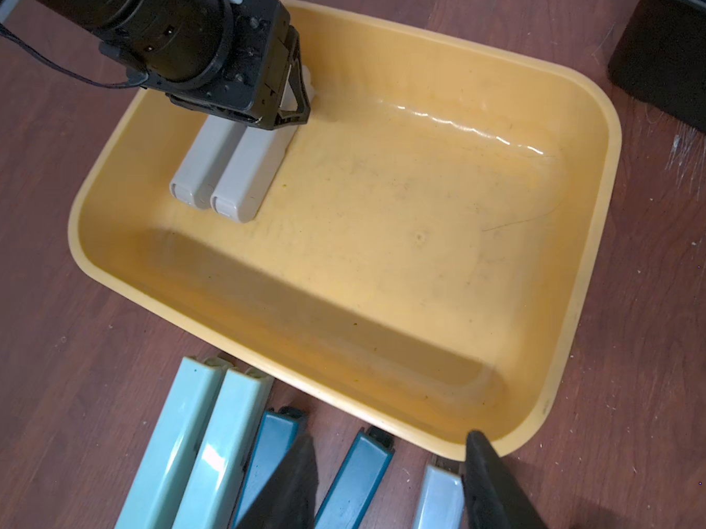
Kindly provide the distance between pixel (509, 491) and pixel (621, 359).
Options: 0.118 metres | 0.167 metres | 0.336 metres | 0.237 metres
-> 0.237 metres
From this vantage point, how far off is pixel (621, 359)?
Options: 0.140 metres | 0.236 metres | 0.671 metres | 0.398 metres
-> 0.236 metres
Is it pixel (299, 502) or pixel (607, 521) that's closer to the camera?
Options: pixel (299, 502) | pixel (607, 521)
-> pixel (299, 502)
